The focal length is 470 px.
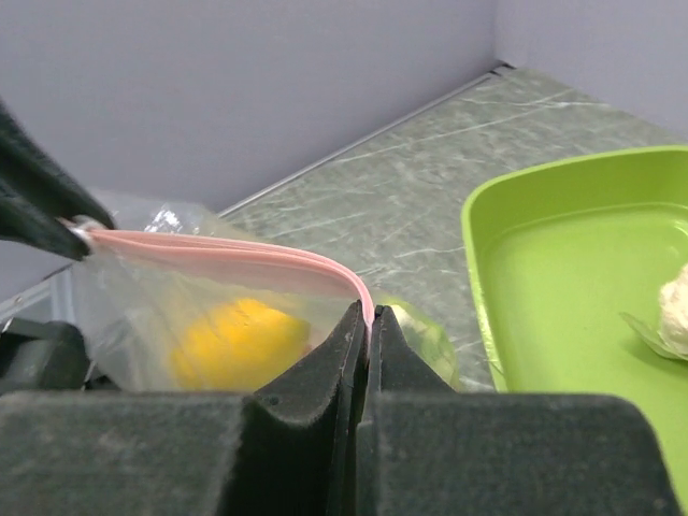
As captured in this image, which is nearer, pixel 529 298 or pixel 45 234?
pixel 45 234

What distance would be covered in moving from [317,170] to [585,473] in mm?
705

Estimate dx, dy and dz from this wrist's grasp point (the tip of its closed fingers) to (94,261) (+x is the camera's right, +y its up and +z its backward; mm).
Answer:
(-111, 16, -53)

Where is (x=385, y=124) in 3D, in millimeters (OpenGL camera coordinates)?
(72, 230, -797)

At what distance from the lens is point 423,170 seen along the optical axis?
64.8cm

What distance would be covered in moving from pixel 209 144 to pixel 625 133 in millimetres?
578

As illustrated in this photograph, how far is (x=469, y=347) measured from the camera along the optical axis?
17.81 inches

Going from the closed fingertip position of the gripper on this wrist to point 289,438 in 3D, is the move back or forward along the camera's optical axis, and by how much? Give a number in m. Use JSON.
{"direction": "back", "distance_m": 0.104}

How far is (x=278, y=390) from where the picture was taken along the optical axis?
3.19 inches

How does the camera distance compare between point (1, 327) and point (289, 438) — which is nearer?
point (289, 438)

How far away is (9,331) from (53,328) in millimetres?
29

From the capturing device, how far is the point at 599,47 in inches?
24.12

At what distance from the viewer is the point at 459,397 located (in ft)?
0.109

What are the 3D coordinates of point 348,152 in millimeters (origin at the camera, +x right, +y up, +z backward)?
(9, 164, -724)

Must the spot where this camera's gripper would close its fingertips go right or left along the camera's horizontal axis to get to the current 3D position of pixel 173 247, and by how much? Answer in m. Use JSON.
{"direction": "left", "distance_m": 0.072}

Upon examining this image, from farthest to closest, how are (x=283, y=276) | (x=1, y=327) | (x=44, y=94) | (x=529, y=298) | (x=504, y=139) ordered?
(x=504, y=139) > (x=44, y=94) > (x=529, y=298) > (x=1, y=327) > (x=283, y=276)

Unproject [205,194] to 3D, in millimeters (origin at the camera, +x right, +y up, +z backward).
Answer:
(-206, 97, -727)

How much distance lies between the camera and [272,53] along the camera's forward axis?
0.649 metres

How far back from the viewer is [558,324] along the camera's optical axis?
439 millimetres

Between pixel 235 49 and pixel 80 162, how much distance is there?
247mm

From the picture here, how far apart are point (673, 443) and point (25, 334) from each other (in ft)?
1.748

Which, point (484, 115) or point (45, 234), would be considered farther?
point (484, 115)

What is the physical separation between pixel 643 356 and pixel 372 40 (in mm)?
564

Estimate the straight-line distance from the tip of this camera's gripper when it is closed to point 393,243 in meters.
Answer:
0.427

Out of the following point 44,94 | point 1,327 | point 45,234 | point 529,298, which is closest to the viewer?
point 45,234

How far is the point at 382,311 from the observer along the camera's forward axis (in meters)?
0.135

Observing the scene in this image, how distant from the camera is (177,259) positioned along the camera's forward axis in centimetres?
18.2
